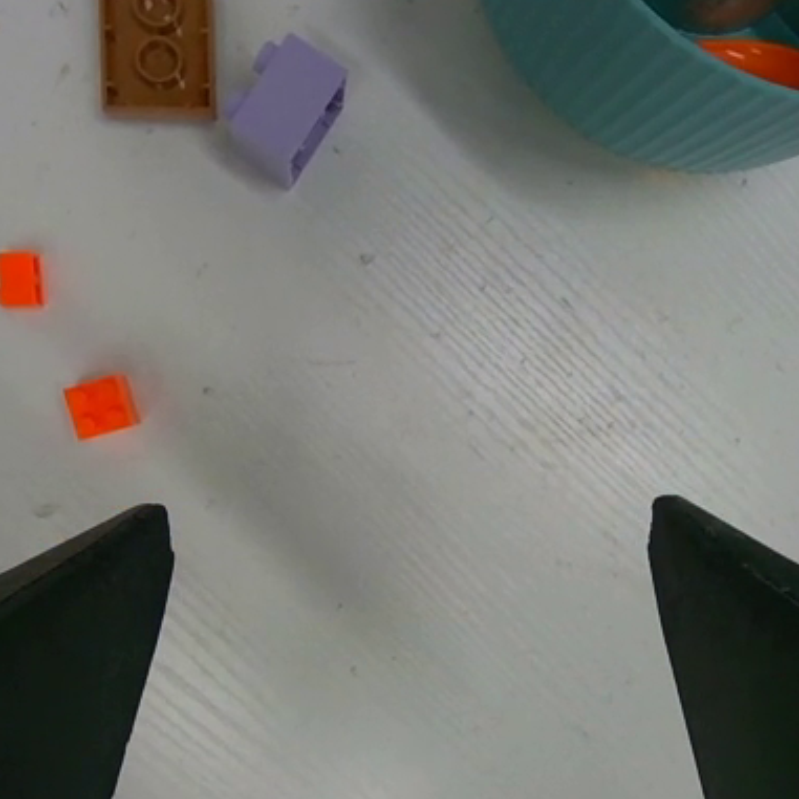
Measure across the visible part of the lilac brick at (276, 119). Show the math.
Real size ≈ 3.4 cm
Edge pixels: (252, 158), (318, 54)
Apparent size = sqrt((318 - 252)^2 + (158 - 54)^2) = 123 px
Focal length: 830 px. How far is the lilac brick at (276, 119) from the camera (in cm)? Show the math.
Distance from the camera = focal length * real size / apparent size = 830 * 3.4 / 123 = 22.9 cm
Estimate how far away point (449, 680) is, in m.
0.271
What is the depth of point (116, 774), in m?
0.123
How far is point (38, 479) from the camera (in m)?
0.249
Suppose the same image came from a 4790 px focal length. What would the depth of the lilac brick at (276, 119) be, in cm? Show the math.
Distance from the camera = focal length * real size / apparent size = 4790 * 3.4 / 123 = 132.4 cm
